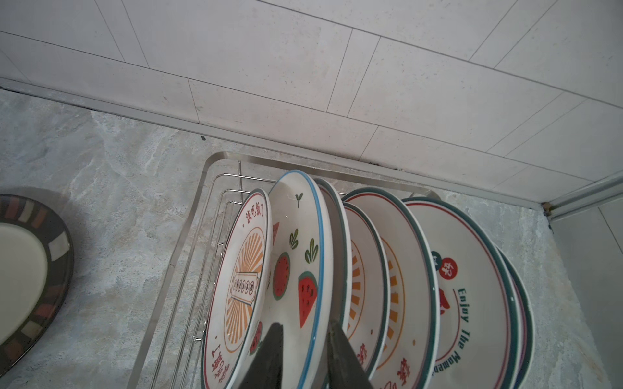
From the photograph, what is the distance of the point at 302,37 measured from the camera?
11.48 inches

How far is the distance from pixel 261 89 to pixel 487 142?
0.412 meters

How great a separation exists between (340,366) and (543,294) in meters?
0.541

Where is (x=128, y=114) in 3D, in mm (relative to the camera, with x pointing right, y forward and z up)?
(-311, 397, 162)

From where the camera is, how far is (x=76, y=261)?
288 mm

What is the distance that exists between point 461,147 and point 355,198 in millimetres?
321

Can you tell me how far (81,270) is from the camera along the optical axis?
28.5 cm

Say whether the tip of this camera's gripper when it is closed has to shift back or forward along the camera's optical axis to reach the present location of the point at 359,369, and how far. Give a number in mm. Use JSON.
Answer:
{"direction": "back", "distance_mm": 27}

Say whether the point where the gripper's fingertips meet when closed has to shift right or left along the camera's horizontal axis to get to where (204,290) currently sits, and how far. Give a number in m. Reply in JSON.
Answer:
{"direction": "left", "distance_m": 0.128}

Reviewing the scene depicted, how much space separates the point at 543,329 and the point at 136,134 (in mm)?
757

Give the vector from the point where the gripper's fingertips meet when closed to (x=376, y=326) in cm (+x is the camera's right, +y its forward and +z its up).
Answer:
(5.7, 6.5, -3.0)

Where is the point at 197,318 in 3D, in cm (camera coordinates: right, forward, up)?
(-13.4, 28.7, -13.3)

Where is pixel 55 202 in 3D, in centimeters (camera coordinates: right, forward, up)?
(-35.1, 31.4, 1.1)

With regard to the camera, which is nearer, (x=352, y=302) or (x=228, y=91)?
(x=352, y=302)

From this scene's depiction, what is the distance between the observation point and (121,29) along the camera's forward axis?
0.310 m

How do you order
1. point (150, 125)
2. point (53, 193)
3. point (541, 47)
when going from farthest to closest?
point (150, 125) > point (53, 193) > point (541, 47)

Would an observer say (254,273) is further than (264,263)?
Yes

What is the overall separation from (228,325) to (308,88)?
1.086 feet

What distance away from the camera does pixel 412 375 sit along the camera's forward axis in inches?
5.62

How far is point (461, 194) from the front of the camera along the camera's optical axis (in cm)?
45.2

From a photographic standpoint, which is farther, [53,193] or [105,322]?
[53,193]

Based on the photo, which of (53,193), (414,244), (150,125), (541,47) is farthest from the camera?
(150,125)

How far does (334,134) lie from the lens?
1.385 feet

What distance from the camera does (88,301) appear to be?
27.3cm

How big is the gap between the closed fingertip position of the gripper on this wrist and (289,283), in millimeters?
86

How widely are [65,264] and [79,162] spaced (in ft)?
0.549

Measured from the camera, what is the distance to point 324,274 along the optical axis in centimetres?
12.4
